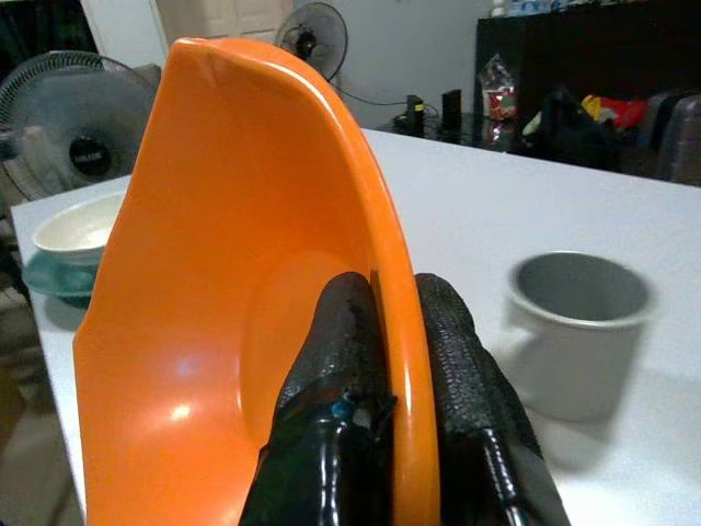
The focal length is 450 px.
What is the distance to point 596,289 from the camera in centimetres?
29.3

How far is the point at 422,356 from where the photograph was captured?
0.202 feet

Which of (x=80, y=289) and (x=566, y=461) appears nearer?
(x=566, y=461)

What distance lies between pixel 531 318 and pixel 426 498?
23.1 cm

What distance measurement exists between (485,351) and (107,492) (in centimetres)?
18.2

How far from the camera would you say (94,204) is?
53.7 centimetres

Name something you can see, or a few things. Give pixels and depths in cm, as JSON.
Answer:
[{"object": "grey cup", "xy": [574, 332], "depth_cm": 25.8}]

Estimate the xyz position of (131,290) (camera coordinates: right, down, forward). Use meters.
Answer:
(-0.094, 0.014, 0.192)

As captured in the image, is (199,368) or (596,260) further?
(596,260)

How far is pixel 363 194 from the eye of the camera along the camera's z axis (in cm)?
7.1

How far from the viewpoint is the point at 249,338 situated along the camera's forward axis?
182 mm

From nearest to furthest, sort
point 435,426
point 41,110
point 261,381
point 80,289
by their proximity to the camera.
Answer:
point 435,426
point 261,381
point 80,289
point 41,110

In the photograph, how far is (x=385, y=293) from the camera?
66mm

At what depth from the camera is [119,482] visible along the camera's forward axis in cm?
18.0

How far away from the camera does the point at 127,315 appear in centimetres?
19.6

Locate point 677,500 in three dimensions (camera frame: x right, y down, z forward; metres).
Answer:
(0.179, 0.132, 0.241)

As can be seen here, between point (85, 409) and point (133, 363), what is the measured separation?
2.7 centimetres

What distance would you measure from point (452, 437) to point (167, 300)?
0.540 ft
